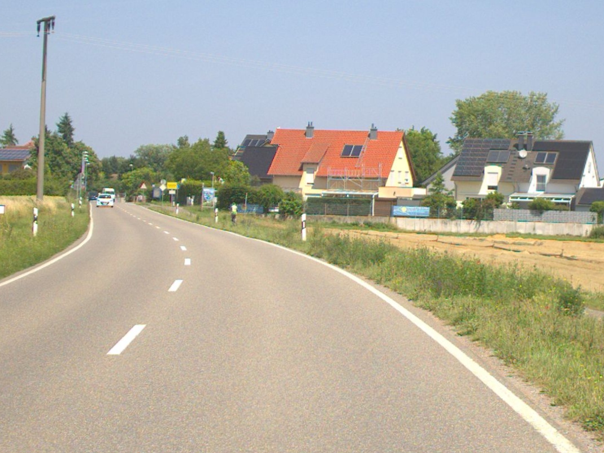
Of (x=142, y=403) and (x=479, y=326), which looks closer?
(x=142, y=403)

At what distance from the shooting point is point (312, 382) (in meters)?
15.7

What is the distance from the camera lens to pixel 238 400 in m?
14.3

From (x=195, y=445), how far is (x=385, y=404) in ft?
8.54

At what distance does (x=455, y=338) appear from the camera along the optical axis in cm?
2002

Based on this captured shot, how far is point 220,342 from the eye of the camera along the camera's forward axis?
20.0m

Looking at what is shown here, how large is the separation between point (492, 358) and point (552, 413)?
4.90 m

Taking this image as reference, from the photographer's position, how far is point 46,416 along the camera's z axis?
13304mm

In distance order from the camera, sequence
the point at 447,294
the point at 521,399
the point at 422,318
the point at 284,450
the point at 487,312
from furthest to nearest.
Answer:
the point at 447,294 > the point at 422,318 > the point at 487,312 > the point at 521,399 > the point at 284,450

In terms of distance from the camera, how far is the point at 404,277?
33.2 metres

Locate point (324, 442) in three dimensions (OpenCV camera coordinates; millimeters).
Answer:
(139, 1321, 11904)

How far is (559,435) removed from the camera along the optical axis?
12.1m

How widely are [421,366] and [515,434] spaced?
15.9ft

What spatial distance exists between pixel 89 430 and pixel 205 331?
28.0ft

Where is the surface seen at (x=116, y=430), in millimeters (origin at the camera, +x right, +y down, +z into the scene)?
(-1195, 1306, 12487)

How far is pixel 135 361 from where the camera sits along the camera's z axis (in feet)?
58.0

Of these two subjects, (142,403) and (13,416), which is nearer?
(13,416)

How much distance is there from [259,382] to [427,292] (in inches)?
503

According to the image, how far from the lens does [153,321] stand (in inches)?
909

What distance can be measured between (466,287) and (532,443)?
14.3 m

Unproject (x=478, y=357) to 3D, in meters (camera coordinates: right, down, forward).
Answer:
(1.63, 1.20, 17.83)

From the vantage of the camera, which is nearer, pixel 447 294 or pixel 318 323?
pixel 318 323

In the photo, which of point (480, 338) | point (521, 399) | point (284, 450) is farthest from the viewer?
point (480, 338)
